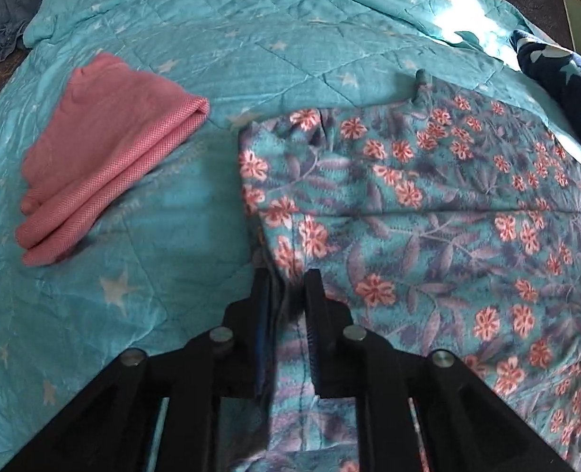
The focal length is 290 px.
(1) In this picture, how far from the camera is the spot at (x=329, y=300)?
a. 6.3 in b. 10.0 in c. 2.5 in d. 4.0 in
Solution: d
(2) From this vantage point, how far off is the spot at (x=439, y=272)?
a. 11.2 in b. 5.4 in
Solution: b
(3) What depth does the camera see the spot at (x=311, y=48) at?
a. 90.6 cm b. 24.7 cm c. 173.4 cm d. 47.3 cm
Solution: b
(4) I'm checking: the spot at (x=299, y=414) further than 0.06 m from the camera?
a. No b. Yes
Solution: b
